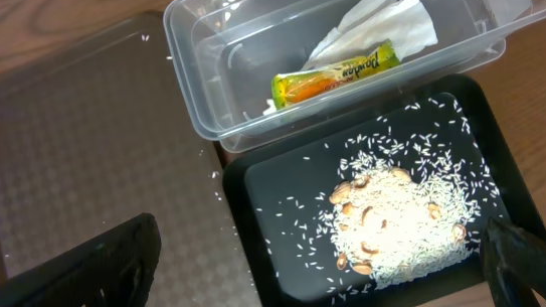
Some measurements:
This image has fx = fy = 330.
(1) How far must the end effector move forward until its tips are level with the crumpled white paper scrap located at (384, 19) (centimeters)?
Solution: 28.2 cm
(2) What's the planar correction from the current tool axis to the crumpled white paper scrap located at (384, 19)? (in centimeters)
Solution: right: 6.9 cm, up: 3.0 cm
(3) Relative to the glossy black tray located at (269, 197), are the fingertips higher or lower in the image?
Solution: lower
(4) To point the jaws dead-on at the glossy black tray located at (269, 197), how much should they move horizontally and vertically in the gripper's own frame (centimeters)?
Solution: left: 5.1 cm, down: 14.7 cm
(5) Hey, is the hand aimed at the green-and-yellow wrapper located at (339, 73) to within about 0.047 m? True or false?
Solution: true
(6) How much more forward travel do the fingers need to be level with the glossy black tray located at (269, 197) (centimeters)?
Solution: 21.6 cm
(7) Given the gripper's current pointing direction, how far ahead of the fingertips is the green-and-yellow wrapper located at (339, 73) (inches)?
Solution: 9.9 in
